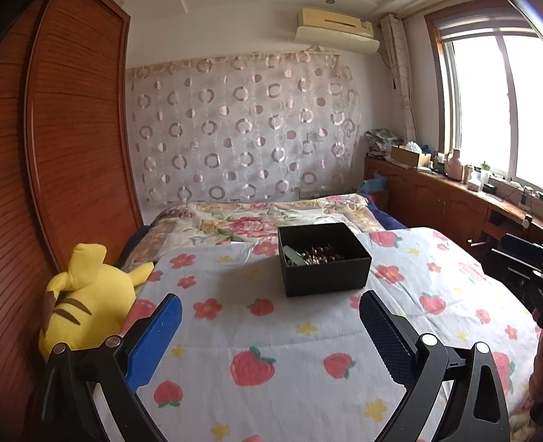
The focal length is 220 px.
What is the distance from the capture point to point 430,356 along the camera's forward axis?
0.05m

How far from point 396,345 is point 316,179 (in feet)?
7.38

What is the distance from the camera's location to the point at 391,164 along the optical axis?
1782mm

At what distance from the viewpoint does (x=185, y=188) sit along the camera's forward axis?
2069 millimetres

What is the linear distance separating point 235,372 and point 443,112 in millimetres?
2292

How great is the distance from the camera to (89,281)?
1.444 feet

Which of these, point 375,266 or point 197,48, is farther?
point 197,48

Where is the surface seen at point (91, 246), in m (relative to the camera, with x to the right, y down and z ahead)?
(-0.482, 0.062, 0.447)

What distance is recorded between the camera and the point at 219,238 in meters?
1.06

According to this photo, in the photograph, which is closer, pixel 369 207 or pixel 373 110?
pixel 369 207

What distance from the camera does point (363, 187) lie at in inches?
74.10

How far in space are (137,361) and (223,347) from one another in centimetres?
19.9

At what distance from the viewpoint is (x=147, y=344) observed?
68mm

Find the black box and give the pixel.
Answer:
[324,262]

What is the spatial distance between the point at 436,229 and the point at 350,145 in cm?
123.0

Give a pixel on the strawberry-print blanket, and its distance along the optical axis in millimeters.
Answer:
[272,333], 251 millimeters

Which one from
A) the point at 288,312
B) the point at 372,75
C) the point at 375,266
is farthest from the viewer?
the point at 372,75

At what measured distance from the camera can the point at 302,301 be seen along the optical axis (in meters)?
0.30

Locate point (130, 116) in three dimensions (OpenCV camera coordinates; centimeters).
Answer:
(-138.2, -104.6, 168.6)
